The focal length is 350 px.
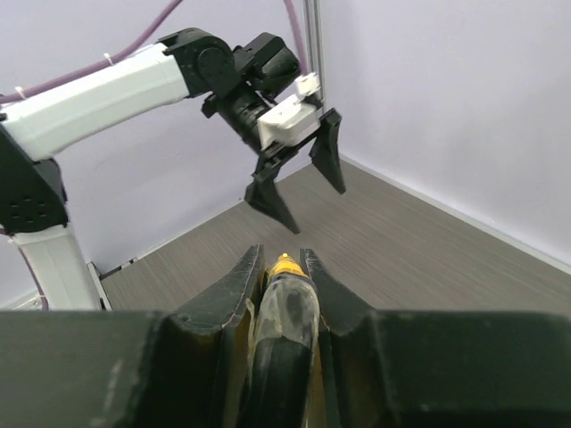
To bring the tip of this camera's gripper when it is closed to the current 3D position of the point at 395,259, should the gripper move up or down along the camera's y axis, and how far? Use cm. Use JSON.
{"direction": "down", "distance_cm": 7.5}

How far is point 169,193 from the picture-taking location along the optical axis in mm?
867

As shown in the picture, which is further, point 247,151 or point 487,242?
point 247,151

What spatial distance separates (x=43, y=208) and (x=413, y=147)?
74.2 cm

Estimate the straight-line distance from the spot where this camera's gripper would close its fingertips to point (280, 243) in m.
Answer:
0.65

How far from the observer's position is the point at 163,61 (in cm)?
36.5

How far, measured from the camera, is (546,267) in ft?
2.13

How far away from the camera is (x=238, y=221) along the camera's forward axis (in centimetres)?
87.2

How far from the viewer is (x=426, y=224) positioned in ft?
2.55

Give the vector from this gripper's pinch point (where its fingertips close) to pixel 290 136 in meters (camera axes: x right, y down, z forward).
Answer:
(0.006, -0.096, 0.205)

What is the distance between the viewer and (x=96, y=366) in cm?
3.1

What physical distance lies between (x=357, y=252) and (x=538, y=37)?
0.48m

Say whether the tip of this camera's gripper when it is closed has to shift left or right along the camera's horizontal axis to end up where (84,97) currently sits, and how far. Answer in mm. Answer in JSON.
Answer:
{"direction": "left", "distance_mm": 203}

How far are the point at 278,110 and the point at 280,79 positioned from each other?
3.93 inches

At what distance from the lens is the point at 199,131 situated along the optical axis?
83.8cm

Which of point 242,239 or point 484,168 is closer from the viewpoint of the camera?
point 484,168

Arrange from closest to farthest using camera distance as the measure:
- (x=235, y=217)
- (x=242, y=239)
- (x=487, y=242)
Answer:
1. (x=487, y=242)
2. (x=242, y=239)
3. (x=235, y=217)

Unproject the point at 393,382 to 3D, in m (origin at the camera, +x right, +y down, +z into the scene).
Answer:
(0.009, 0.015, 0.030)

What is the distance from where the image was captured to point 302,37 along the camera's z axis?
35.01 inches

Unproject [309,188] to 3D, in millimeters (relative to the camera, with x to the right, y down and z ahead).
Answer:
(59, -67, 934)

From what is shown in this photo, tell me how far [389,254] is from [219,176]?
480 millimetres

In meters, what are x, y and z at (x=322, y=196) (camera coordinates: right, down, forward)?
(0.092, -0.044, 0.900)

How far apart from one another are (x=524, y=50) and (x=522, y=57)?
0.035 feet

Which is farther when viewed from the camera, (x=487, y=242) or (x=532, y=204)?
(x=487, y=242)

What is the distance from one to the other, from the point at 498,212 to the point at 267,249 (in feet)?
1.64

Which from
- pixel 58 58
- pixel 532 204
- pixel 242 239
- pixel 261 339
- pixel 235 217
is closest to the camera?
pixel 261 339

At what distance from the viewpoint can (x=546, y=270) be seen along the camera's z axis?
0.65 metres
